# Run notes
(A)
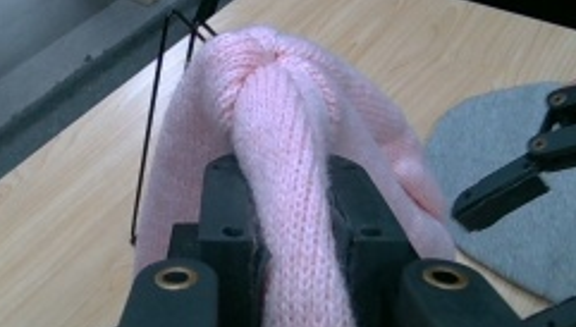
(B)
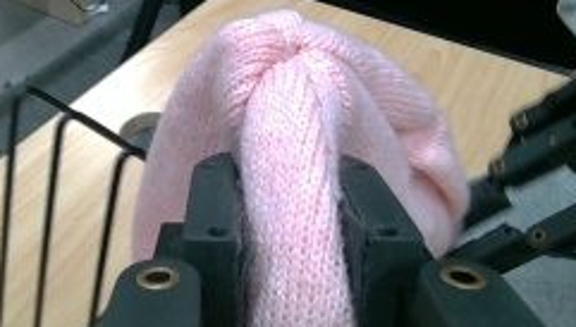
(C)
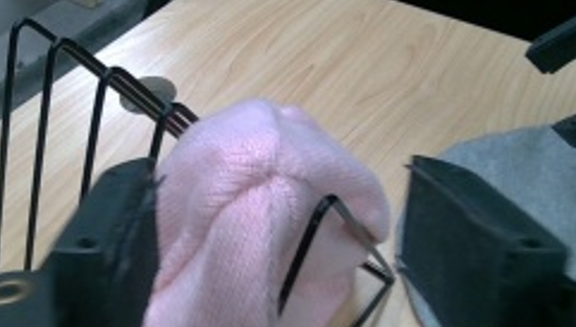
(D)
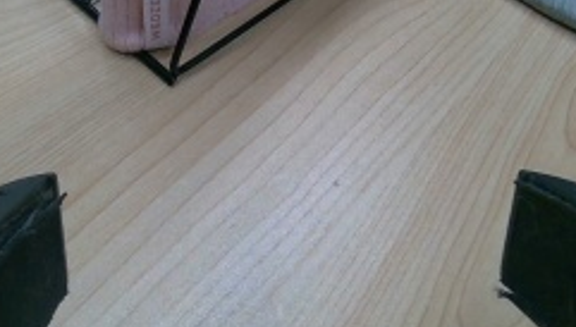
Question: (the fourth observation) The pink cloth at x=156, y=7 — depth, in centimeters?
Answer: 19.8

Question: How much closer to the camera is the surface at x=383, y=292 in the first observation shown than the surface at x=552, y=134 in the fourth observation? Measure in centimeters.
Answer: 14.6

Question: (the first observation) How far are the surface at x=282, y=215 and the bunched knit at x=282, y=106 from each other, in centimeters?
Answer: 2.3

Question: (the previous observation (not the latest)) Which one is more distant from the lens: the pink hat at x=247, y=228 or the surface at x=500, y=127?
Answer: surface at x=500, y=127

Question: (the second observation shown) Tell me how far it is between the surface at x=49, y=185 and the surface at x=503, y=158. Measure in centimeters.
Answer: 29.7

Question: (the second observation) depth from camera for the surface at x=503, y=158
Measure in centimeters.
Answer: 24.6

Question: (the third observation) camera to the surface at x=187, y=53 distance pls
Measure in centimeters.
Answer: 47.9

